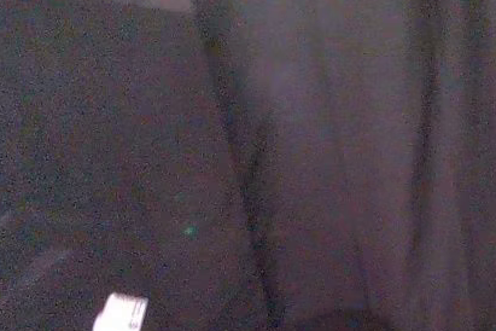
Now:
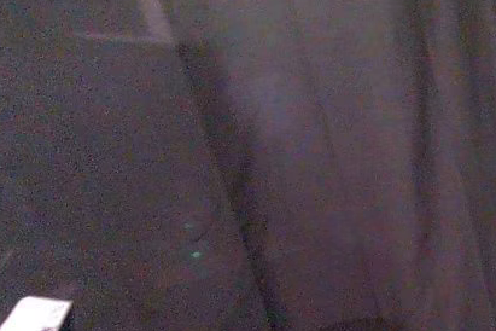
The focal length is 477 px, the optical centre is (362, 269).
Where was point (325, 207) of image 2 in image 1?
[328, 204]
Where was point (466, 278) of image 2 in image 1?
[451, 279]
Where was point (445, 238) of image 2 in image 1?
[436, 241]
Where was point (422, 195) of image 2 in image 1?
[419, 199]
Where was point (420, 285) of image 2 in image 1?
[409, 282]
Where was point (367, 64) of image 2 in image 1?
[380, 75]
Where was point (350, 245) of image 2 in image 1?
[348, 241]
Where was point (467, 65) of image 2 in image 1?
[472, 85]
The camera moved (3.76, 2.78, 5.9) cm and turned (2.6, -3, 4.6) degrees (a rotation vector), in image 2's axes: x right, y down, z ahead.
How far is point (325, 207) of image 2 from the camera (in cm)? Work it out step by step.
Same point in image 1: (328, 204)
Lens distortion: small
Without the rotation = (328, 204) rotated by (-2.6, 3, -4.6) degrees = (349, 228)
Shift in x = 349 - 325 = 24 px
Pixels from centre = 349 - 362 = -13 px
Depth = (focal length × move right - pixels from centre × move ahead) / shift = (477 × 3.76 - (-13) × 5.9) / 24 = (1793.52 - (-76.7)) / 24 = 1870.22 / 24 = 77.9 cm
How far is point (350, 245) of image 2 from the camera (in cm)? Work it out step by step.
Same point in image 1: (348, 241)
Lens distortion: small
Without the rotation = (348, 241) rotated by (-2.6, 3, -4.6) degrees = (372, 263)
Shift in x = 372 - 350 = 22 px
Pixels from centre = 372 - 362 = 10 px
Depth = (focal length × move right - pixels from centre × move ahead) / shift = (477 × 3.76 - 10 × 5.9) / 22 = (1793.52 - 59) / 22 = 1734.52 / 22 = 78.8 cm
